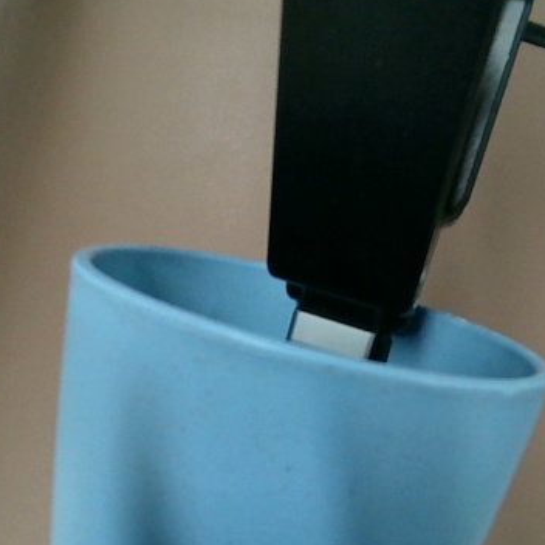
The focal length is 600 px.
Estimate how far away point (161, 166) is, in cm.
63.6
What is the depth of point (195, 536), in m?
0.086
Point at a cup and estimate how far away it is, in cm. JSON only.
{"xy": [276, 505], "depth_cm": 8.3}
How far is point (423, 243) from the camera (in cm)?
11.9
